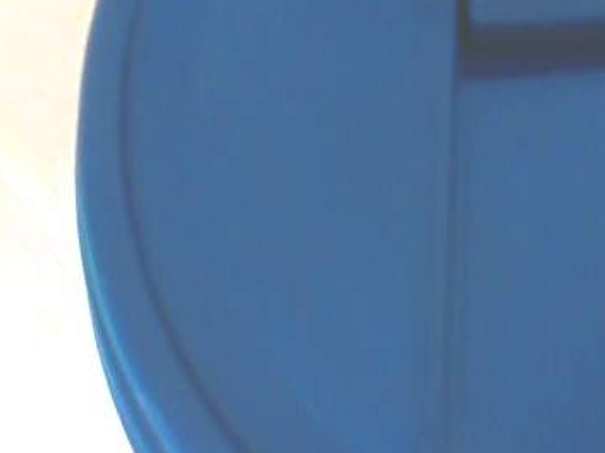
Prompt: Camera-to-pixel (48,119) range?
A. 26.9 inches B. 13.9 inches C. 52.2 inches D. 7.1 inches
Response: B

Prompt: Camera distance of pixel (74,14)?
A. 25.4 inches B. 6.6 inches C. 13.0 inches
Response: C

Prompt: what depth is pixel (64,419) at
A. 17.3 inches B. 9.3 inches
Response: A

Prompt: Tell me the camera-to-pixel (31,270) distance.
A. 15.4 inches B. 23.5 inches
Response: A

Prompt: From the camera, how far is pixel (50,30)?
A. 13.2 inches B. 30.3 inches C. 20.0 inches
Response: A

